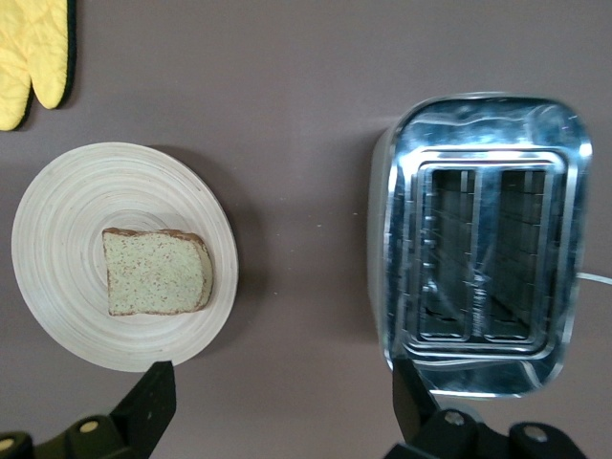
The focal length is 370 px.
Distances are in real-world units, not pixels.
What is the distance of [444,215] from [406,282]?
0.319 ft

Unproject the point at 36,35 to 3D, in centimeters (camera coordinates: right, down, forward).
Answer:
(-33.3, -24.0, 45.1)

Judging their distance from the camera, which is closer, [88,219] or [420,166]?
[420,166]

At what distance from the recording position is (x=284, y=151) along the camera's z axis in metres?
0.468

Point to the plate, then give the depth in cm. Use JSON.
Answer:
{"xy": [67, 297], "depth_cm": 50.2}

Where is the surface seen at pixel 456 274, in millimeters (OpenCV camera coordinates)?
(129, 38, 321)

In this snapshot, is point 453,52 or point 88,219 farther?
point 88,219

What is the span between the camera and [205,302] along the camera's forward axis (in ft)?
1.559

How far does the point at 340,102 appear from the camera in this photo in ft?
1.484

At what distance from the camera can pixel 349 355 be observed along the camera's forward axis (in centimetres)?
50.5

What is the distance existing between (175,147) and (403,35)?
31.3cm

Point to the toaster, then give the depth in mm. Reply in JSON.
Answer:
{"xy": [478, 239], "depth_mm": 288}

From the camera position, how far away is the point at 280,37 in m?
0.446

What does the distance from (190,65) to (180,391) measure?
45.1 centimetres

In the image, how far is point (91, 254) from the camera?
0.500 m

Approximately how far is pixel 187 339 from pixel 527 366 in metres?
0.388

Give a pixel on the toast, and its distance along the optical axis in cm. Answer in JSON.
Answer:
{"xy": [153, 273], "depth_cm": 47.7}

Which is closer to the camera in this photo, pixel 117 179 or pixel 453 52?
pixel 453 52

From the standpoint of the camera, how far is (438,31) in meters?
0.430

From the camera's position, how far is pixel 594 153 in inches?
17.26
